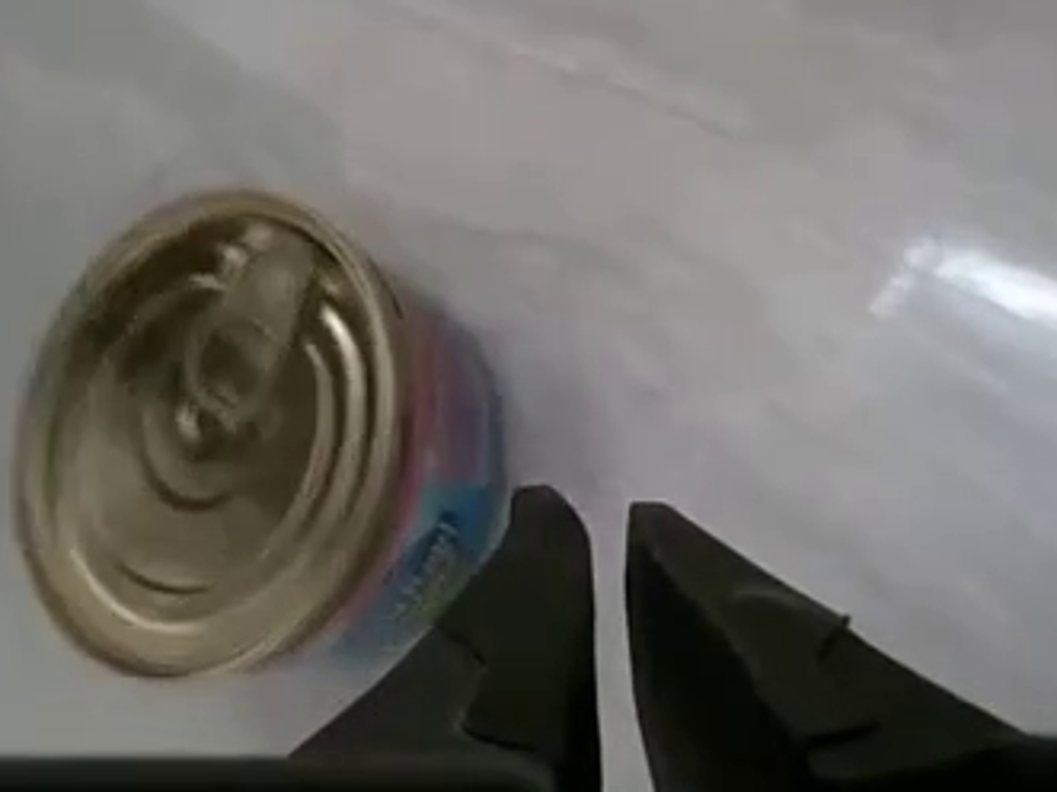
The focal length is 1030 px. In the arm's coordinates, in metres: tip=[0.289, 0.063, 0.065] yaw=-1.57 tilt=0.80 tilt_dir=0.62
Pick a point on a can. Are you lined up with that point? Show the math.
Can: at (234, 477)
Going straight down, the gripper lands at: (796, 577)
Offset right in the image ≈ -0.079 m
Offset up in the image ≈ 0.016 m
Image right, in the arm's axes = (cos(yaw), sin(yaw)) = (cos(-1.57), sin(-1.57)) = (0.001, -1.000)
Image up, in the arm's axes = (-sin(yaw), cos(yaw)) = (1.000, 0.001)
Move = offset right * image right + offset up * image up = -0.079 * (0.001, -1.000) + 0.016 * (1.000, 0.001) = (0.016, 0.079) m
New position = tip + move = (0.289, 0.063) + (0.016, 0.079) = (0.305, 0.142) m
Length of the move = sqrt(0.016^2 + 0.079^2) = 0.081 m
Lined up (within 0.02 m)? 0.081 >= 0.02, so no
